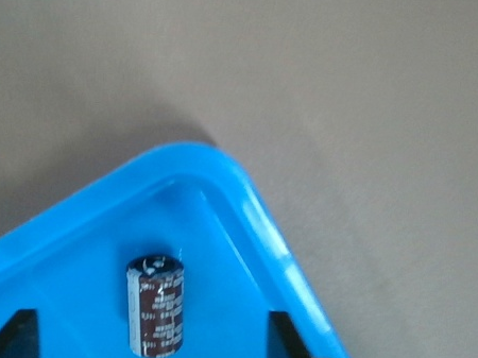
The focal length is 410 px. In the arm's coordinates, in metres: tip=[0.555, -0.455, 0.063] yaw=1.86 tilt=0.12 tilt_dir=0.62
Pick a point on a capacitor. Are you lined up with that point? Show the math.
Capacitor: at (155, 275)
Where the gripper would land: (154, 291)
Gap right in the picture ~ 0.001 m
Gap up in the picture ~ 0.007 m
Picture right, in the arm's axes = (cos(yaw), sin(yaw)) = (cos(1.86), sin(1.86)) = (-0.285, 0.958)
Picture up, in the arm's axes = (-sin(yaw), cos(yaw)) = (-0.958, -0.285)
Move = gap right * picture right + gap up * picture up = 0.001 * (-0.285, 0.958) + 0.007 * (-0.958, -0.285) = (-0.007, -0.001) m
Target = tip + move = (0.555, -0.455) + (-0.007, -0.001) = (0.548, -0.456) m
Length of the move = sqrt((-0.007)**2 + (-0.001)**2) = 0.007 m
Lined up (within 0.02 m)? 0.007 < 0.02, so yes
